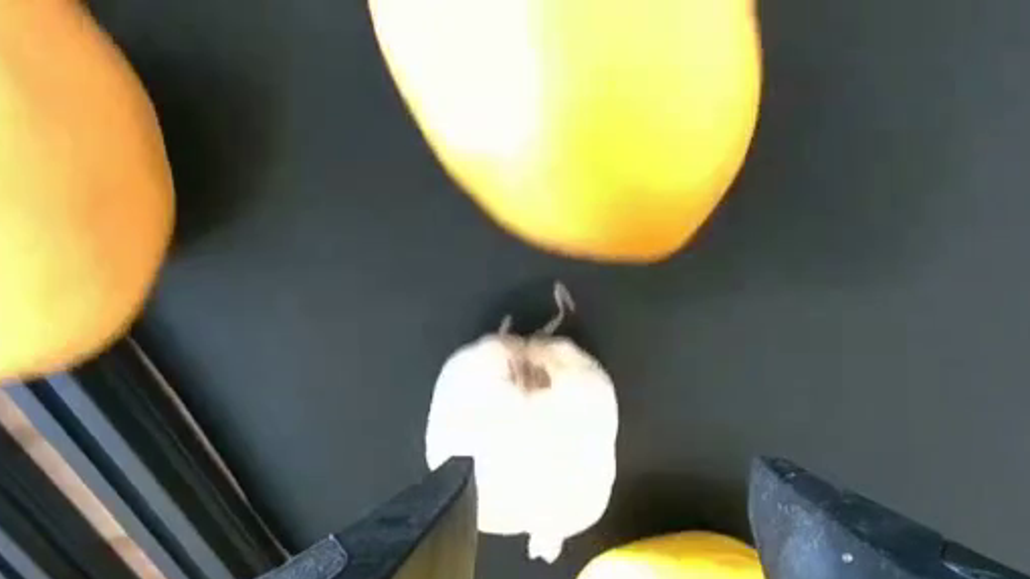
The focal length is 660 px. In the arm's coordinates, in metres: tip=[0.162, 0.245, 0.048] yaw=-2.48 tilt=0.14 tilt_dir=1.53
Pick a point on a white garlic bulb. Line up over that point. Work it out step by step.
White garlic bulb: at (522, 428)
Spot straight below the gripper: (619, 384)
Gap right in the image ≈ -0.019 m
Gap up in the image ≈ -0.004 m
Image right, in the arm's axes = (cos(yaw), sin(yaw)) = (cos(-2.48), sin(-2.48)) = (-0.789, -0.614)
Image up, in the arm's axes = (-sin(yaw), cos(yaw)) = (0.614, -0.789)
Move = gap right * image right + gap up * image up = -0.019 * (-0.789, -0.614) + (-0.004) * (0.614, -0.789) = (0.013, 0.015) m
New position = tip + move = (0.162, 0.245) + (0.013, 0.015) = (0.175, 0.260) m
Distance to move = sqrt(0.013^2 + 0.015^2) = 0.01985 m
Already lined up (within 0.02 m)? 0.01985 < 0.02, so yes
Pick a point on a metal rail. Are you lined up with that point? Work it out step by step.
Metal rail: at (89, 465)
Spot straight below the gripper: (619, 384)
Gap right in the image ≈ -0.128 m
Gap up in the image ≈ -0.024 m
Image right, in the arm's axes = (cos(yaw), sin(yaw)) = (cos(-2.48), sin(-2.48)) = (-0.789, -0.614)
Image up, in the arm's axes = (-sin(yaw), cos(yaw)) = (0.614, -0.789)
Move = gap right * image right + gap up * image up = -0.128 * (-0.789, -0.614) + (-0.024) * (0.614, -0.789) = (0.086, 0.098) m
New position = tip + move = (0.162, 0.245) + (0.086, 0.098) = (0.248, 0.343) m
Distance to move = sqrt(0.086^2 + 0.098^2) = 0.130 m
Lined up (within 0.02 m)? 0.130 >= 0.02, so no
